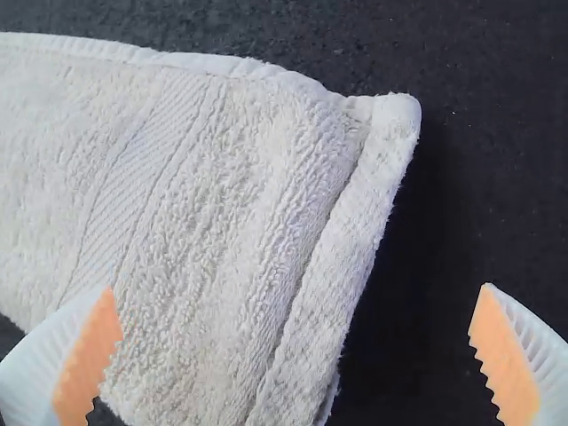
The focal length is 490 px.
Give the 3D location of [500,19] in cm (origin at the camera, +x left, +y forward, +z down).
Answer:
(-6.9, 13.4, -6.8)

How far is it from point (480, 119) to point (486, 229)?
0.109ft

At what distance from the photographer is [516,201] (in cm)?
12.8

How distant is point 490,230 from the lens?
0.130 meters

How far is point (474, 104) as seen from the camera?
135mm

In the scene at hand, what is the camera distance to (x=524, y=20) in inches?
5.16

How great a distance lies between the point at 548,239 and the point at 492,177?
25 millimetres

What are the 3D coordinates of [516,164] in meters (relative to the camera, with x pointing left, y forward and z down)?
(-0.067, 0.129, -0.017)

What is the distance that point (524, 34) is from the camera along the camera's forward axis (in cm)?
13.1

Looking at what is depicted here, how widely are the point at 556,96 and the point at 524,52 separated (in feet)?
0.058

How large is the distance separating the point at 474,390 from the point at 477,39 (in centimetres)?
10.9

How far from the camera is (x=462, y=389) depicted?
12.8cm

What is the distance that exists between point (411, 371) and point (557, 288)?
5.0cm

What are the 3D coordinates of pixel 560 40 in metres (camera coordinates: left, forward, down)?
(-0.089, 0.126, -0.061)

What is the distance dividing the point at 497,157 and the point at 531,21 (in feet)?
0.170

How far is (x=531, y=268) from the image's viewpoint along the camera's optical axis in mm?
125

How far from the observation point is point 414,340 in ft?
0.439

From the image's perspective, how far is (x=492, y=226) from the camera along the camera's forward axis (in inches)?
5.12
